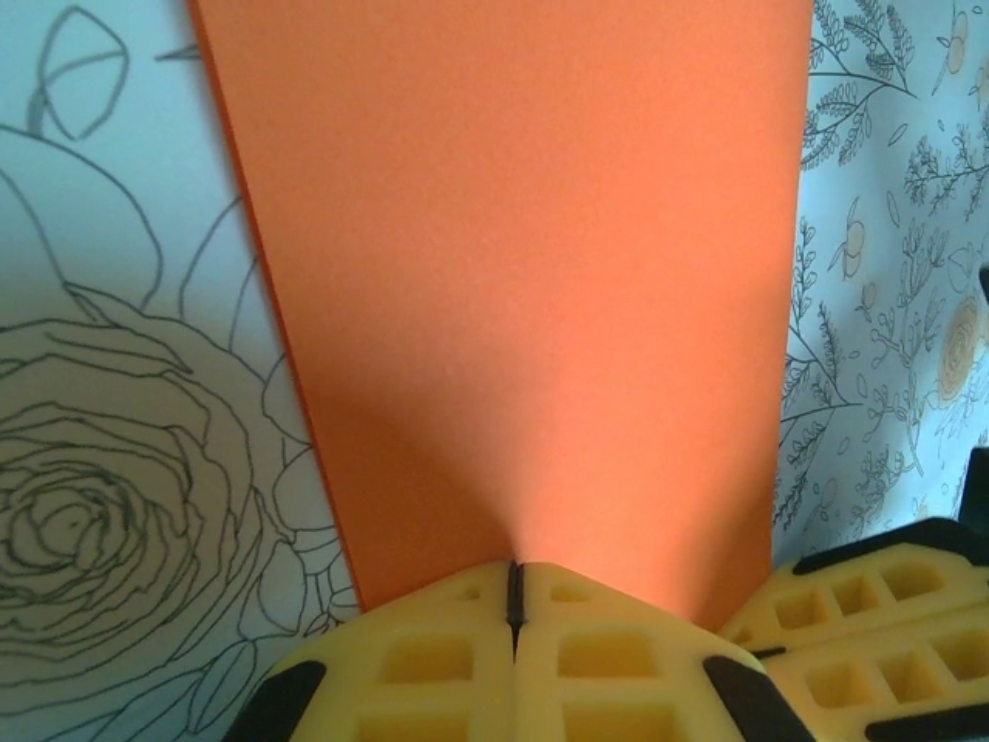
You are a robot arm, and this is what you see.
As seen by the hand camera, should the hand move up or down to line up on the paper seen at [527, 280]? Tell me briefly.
Up, as the camera sees it.
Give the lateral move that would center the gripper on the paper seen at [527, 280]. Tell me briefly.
About 0.2 centimeters to the right.
